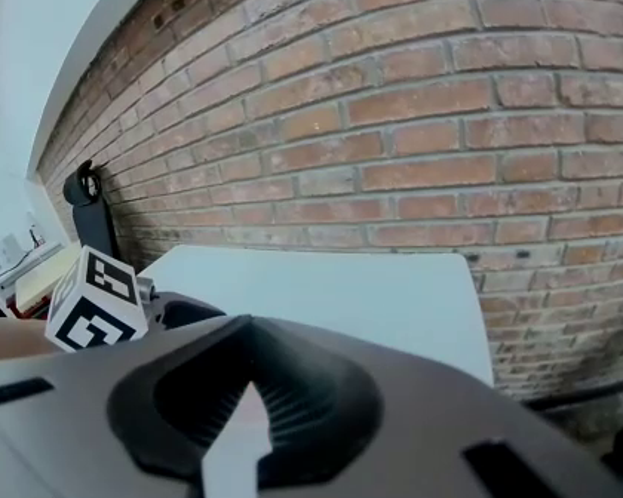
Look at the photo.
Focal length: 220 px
Which one is more distant from the lens: point (58, 203) or point (155, 199)? Answer: point (58, 203)
Point (233, 186) vs point (413, 340): how much deeper into the scene is the first? I need it in inches. Answer: 7.0 inches
How far is point (281, 92) from me, looking through this camera? I need it in inches. Answer: 13.1 inches
